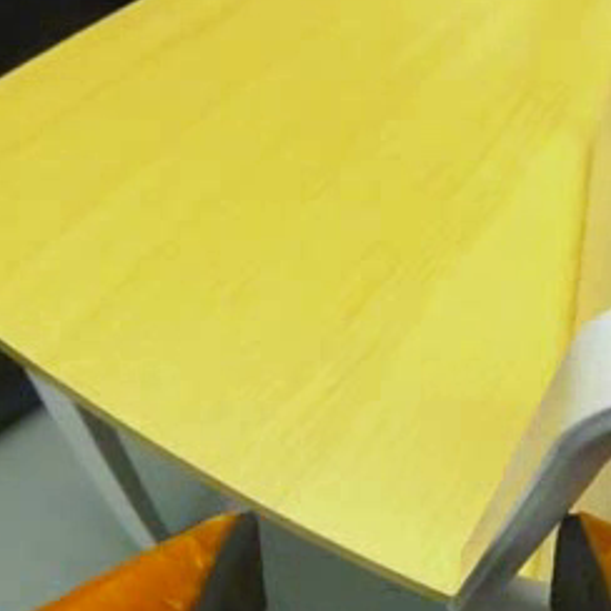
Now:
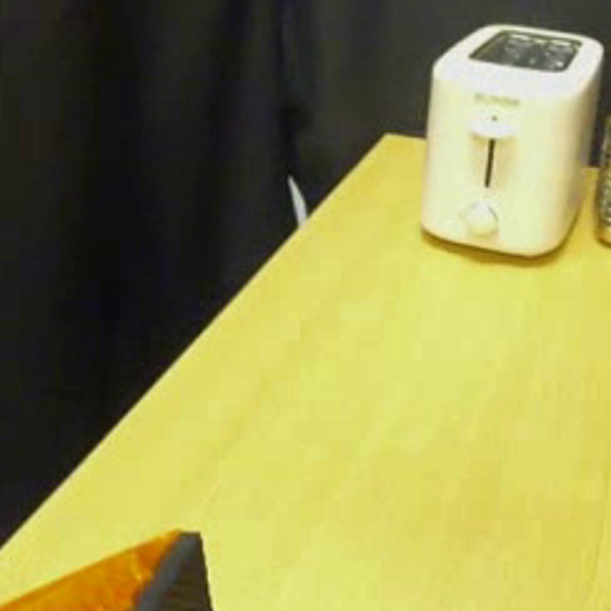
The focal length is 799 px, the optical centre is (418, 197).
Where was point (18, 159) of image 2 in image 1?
out of view
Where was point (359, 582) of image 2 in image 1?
[249, 132]
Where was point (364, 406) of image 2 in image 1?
[314, 26]
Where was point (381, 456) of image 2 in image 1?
[312, 57]
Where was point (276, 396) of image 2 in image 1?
[242, 11]
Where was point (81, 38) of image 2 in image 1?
out of view
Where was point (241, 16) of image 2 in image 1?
out of view
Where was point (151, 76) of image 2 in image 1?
out of view
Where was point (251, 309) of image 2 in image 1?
out of view
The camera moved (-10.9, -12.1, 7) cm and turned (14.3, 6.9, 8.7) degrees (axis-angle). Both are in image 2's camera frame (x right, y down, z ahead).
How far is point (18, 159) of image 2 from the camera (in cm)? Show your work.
In image 1: out of view, so can't triangulate
Estimated depth ≈ 54.2 cm
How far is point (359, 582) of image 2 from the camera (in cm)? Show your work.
In image 1: (249, 132)
Lens distortion: too large to triangulate
Estimated depth ≈ 33.0 cm
